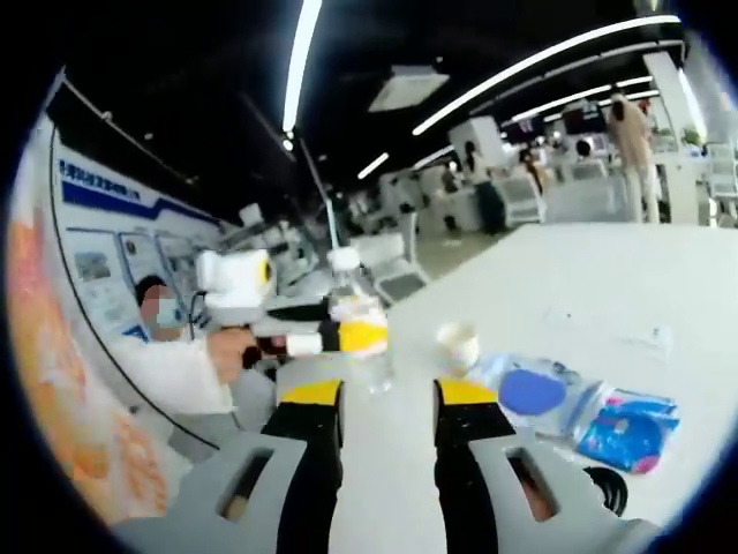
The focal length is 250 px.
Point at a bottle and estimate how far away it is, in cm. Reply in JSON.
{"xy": [354, 306], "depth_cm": 24.3}
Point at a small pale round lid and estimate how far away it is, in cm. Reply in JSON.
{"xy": [344, 259], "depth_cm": 25.5}
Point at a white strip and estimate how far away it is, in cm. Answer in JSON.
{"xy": [298, 75], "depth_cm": 169.0}
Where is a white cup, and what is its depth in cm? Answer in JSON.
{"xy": [462, 334], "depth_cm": 40.3}
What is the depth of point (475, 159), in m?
3.154
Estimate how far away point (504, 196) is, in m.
2.439
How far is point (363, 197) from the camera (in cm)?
475.2
